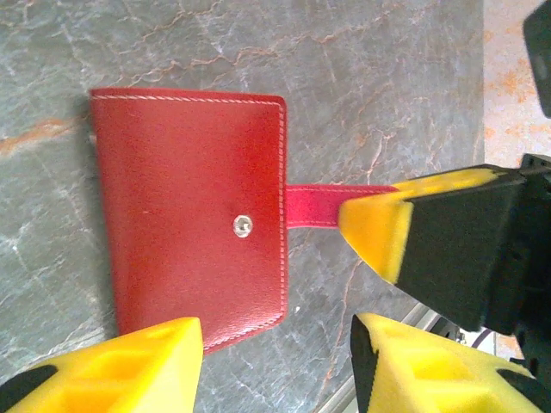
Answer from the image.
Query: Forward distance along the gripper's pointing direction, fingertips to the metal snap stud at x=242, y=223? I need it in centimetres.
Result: 5.7 cm.
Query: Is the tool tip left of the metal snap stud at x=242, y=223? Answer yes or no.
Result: No.
